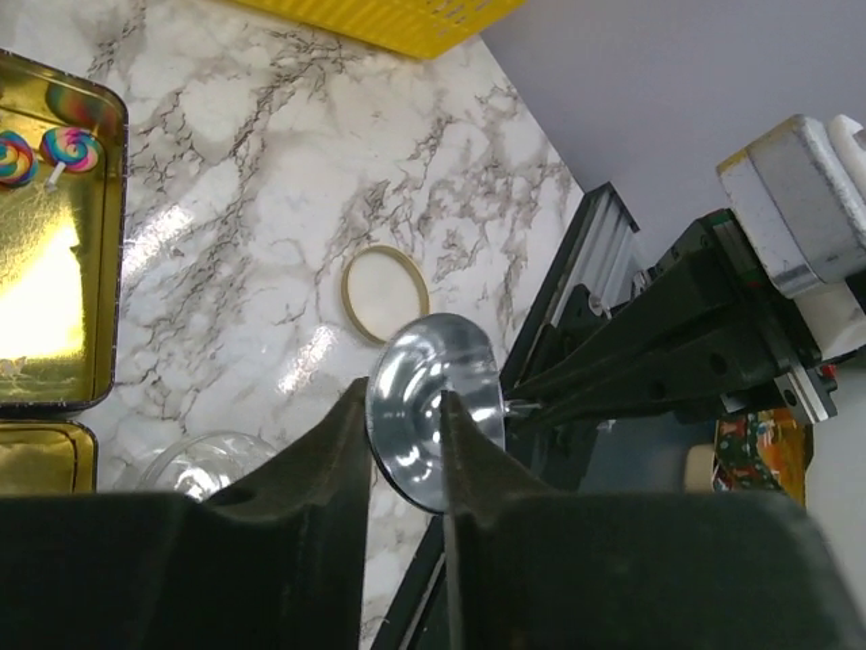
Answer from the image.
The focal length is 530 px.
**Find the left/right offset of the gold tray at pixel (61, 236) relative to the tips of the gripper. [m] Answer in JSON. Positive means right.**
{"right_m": -0.204}

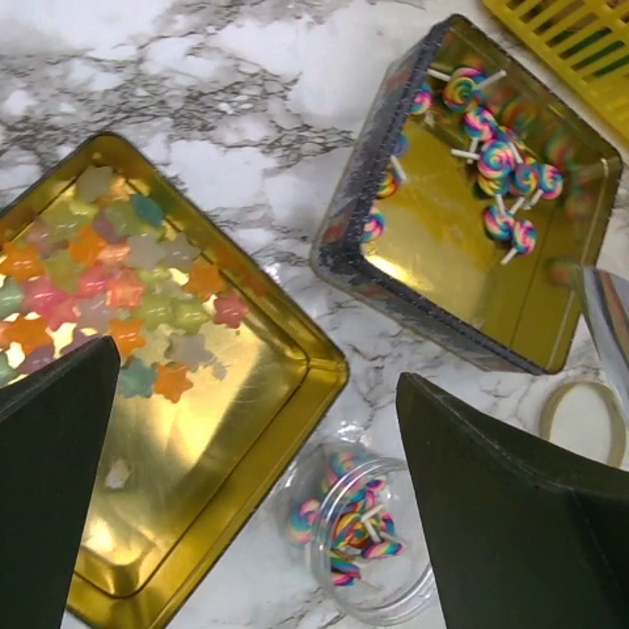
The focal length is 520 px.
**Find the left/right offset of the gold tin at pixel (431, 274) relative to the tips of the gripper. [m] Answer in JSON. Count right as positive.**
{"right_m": 0.115}

